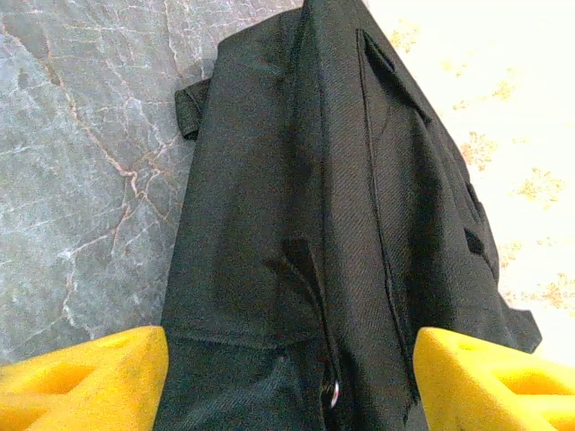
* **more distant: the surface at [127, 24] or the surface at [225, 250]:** the surface at [127, 24]
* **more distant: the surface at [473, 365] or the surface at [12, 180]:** the surface at [12, 180]
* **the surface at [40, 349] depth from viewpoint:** 14.5 centimetres
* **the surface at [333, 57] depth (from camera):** 16.7 centimetres
